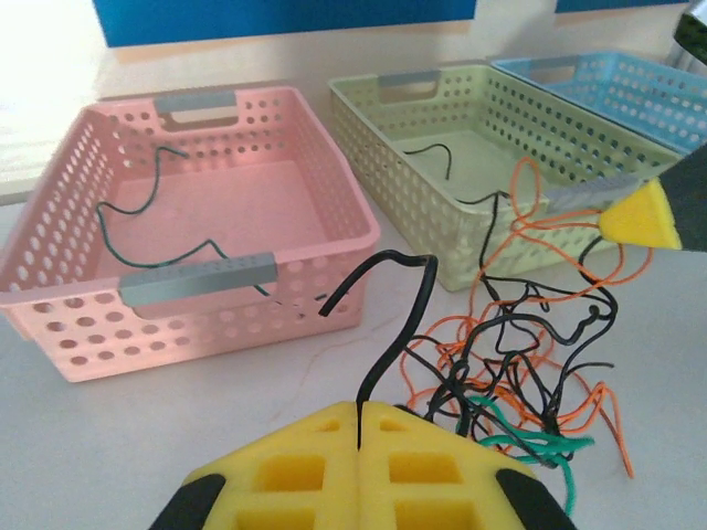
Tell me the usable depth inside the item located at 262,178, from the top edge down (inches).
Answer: 3 inches.
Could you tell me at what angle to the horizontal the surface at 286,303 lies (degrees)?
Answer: 81°.
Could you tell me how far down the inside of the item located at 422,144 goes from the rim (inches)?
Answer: 3 inches.
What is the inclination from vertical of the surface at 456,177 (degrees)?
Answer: 88°.
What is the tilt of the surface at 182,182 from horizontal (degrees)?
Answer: 3°.
